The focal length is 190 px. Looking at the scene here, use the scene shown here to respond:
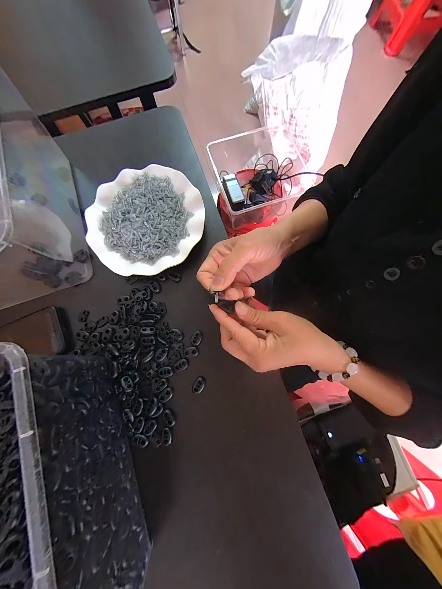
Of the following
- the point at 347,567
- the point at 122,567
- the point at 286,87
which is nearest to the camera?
the point at 122,567

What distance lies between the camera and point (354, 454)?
1.536 ft

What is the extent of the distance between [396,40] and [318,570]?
275.2 centimetres

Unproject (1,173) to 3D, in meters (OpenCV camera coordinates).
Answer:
(-0.199, -0.110, 0.169)

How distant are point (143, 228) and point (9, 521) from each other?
29.8cm

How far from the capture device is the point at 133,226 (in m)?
0.275

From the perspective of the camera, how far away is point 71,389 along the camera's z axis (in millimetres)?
186

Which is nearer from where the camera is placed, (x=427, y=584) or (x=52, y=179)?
(x=52, y=179)

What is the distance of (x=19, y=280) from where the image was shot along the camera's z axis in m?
0.293

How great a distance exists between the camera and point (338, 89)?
57.1 cm

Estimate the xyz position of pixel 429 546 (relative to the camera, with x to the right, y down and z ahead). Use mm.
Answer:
(445, 538, 396)

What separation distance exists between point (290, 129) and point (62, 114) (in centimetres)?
66.8

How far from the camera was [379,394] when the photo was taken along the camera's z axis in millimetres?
240

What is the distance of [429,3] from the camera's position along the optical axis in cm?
123.6

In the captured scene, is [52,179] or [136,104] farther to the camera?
[136,104]

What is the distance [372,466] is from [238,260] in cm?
63.5

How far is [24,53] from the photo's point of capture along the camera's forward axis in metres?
0.758

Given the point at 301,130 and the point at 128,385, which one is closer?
the point at 128,385

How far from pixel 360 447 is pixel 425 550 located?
0.188m

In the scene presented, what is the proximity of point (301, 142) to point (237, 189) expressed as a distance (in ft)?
0.909

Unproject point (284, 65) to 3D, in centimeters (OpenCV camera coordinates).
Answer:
(22.9, -83.2, 67.5)

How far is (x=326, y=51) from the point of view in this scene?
0.607 meters

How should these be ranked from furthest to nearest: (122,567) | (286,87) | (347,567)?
(286,87) → (347,567) → (122,567)
